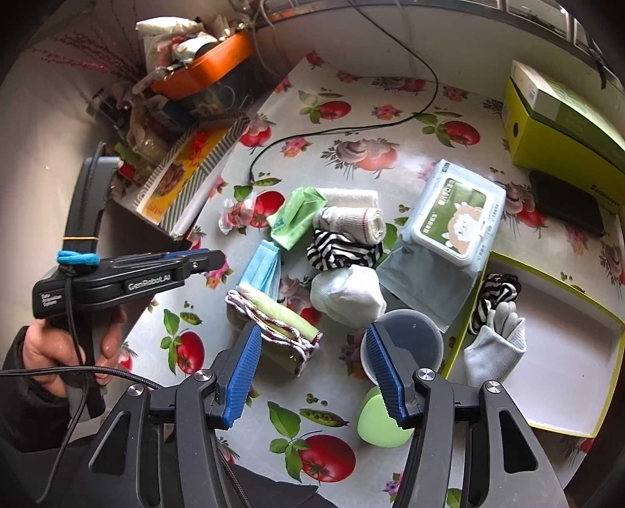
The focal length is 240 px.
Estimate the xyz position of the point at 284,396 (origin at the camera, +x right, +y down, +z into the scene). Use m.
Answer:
(-0.032, 0.155, 0.253)

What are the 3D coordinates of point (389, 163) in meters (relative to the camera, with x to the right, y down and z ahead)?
(0.114, -0.150, 0.320)

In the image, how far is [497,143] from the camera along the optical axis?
27.2 cm

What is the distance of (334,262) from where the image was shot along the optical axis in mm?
250

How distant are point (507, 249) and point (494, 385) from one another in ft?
0.806

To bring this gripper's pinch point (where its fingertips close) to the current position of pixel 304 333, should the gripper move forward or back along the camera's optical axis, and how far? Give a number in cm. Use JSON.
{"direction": "forward", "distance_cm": 10.9}

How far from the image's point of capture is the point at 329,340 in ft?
0.858

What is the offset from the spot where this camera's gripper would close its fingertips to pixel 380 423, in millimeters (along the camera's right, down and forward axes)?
(55, 93, 31)

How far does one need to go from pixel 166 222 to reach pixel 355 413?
1.550ft

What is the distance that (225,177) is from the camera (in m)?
0.411

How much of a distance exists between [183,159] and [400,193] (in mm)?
565

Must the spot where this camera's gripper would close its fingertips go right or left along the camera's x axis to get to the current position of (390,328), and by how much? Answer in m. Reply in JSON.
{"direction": "right", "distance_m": 0.066}

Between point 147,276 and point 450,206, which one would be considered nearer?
point 147,276

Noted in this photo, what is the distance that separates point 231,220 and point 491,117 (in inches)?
20.15

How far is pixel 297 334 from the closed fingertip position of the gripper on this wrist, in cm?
10.8

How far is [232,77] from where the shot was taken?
0.444m

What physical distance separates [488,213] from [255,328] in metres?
0.230

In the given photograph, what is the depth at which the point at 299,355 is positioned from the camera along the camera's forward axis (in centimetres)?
23.0

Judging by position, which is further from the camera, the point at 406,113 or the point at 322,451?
the point at 406,113

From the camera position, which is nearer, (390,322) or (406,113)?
(390,322)

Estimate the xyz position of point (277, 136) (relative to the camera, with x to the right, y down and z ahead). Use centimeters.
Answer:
(-6.7, -25.1, 41.8)

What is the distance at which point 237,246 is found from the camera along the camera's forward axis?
356 mm

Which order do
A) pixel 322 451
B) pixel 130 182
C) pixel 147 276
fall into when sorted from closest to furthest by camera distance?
pixel 147 276, pixel 322 451, pixel 130 182

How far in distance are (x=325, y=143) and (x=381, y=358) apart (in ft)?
1.241

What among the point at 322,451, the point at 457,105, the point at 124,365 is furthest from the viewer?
the point at 457,105

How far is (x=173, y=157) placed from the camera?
56.4 centimetres

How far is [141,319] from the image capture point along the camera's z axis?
0.339m
